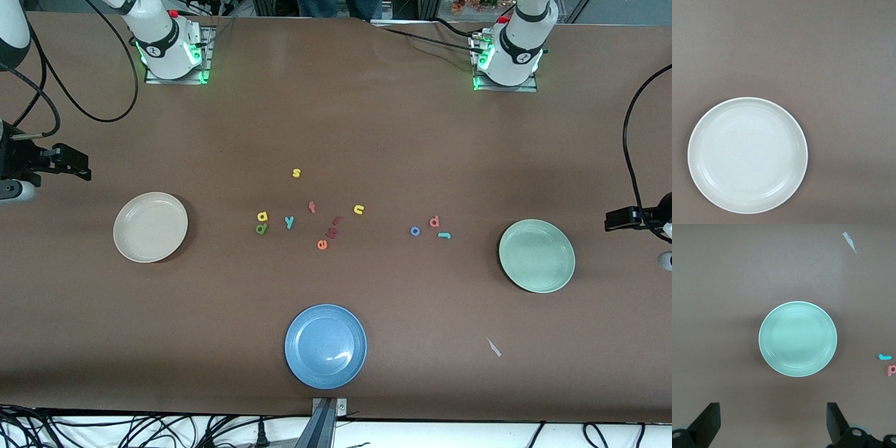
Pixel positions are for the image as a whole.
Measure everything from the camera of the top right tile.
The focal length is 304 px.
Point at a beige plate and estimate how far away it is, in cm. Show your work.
Pixel: (746, 155)
Endpoints: (687, 155), (807, 155)
Span in the image = 807 - 687 = 120 px
Actual span ≈ 20.0 cm
Distance = focal length × actual span / span in the image = 304 × 20.0 / 120 = 50.7 cm
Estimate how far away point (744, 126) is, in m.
0.511
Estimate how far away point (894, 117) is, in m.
0.502
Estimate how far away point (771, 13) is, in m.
0.477
